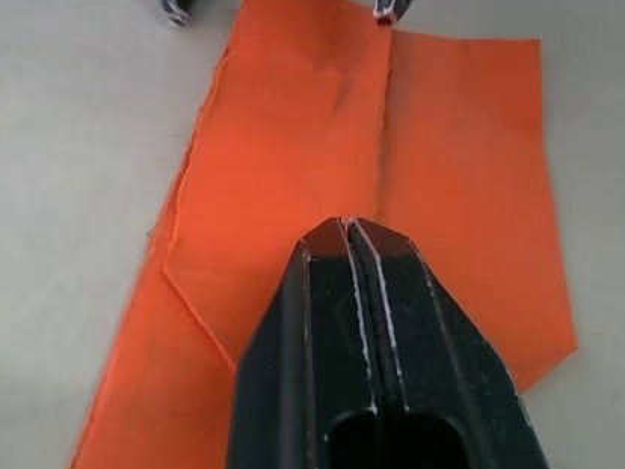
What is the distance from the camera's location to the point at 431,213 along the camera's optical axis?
0.110 metres

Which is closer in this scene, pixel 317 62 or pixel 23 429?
pixel 23 429

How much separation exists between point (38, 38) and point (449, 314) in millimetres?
122

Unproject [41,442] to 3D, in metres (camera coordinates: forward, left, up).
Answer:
(0.088, 0.040, -0.031)

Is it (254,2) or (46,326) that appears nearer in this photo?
(46,326)

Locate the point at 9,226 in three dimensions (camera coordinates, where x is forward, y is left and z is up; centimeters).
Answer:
(10.8, 5.6, 0.1)

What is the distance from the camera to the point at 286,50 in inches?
5.17

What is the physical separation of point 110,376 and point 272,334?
36 millimetres

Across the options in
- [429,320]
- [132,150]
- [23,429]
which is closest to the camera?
[429,320]

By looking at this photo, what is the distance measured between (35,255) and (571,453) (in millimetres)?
96

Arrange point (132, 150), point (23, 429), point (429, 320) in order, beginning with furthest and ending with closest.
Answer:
point (132, 150)
point (23, 429)
point (429, 320)

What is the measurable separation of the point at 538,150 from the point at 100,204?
9.3 centimetres

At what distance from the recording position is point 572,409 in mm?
100

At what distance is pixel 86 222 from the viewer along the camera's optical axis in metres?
0.109

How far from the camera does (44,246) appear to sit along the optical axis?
0.106 meters

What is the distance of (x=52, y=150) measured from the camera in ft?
0.391

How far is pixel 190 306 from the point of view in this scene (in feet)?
0.305

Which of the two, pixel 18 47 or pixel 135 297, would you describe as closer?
pixel 135 297

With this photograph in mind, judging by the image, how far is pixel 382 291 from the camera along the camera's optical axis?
0.069 meters

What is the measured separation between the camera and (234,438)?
62 millimetres

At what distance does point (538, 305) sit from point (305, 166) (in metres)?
0.048

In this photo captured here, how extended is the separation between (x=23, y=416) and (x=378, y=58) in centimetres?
10.1

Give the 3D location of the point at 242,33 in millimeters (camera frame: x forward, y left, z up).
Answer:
(138, 17, 48)
